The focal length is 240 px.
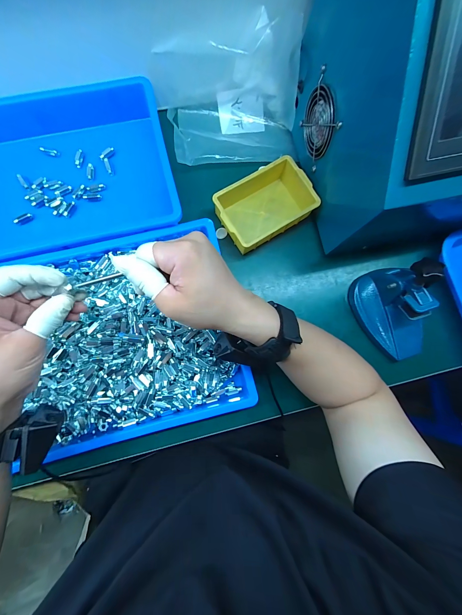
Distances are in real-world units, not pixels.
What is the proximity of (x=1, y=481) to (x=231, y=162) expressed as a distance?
1.699ft

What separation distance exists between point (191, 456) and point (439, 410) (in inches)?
33.02

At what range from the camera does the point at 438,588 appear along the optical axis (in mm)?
153

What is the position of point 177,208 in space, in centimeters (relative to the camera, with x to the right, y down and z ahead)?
(-7.9, -14.6, 36.0)

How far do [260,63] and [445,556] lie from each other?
0.612 meters

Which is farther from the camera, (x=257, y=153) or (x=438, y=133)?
(x=257, y=153)

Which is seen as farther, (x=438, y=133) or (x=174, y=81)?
(x=174, y=81)

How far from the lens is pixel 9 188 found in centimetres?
39.7

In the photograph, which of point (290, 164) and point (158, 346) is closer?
point (158, 346)

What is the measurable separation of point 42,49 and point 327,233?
56.9 cm

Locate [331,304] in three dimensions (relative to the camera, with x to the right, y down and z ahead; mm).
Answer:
(174, -5, 423)

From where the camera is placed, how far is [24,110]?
0.392m

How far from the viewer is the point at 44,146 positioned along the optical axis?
41.4 centimetres

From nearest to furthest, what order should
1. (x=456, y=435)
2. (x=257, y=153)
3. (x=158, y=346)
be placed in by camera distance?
1. (x=158, y=346)
2. (x=257, y=153)
3. (x=456, y=435)

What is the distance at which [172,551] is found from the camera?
0.716ft

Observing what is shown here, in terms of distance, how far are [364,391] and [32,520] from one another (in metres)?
1.202

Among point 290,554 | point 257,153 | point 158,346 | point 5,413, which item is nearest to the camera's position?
point 290,554

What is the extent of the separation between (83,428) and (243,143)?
538 millimetres

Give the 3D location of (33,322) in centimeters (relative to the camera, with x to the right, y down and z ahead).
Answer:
(-17.8, 1.3, 22.0)

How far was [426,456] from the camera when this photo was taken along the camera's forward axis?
0.842ft

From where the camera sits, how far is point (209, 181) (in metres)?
0.418

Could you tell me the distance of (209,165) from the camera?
410mm

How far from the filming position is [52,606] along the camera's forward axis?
0.206 m
